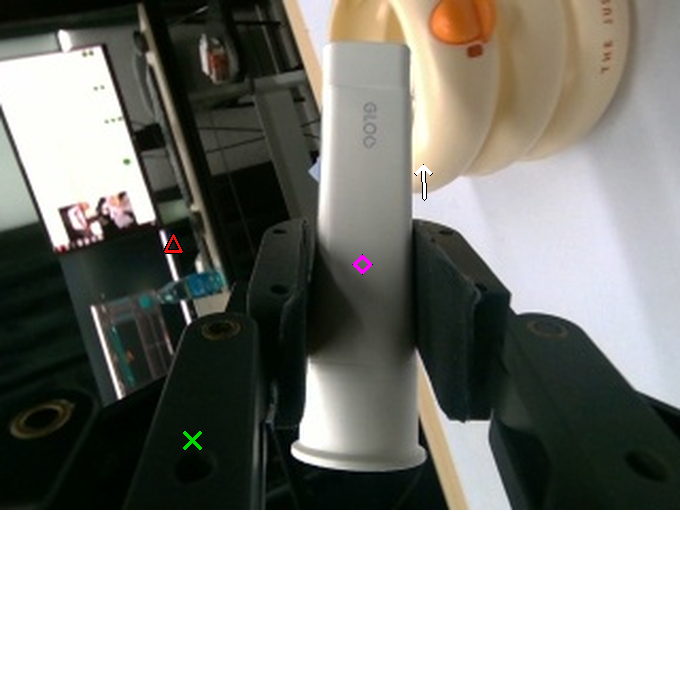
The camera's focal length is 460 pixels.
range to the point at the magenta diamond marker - 84mm
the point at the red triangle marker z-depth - 1448mm
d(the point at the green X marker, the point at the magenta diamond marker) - 44mm
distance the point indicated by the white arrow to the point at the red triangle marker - 1385mm
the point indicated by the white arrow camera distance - 183mm
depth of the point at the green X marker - 49mm
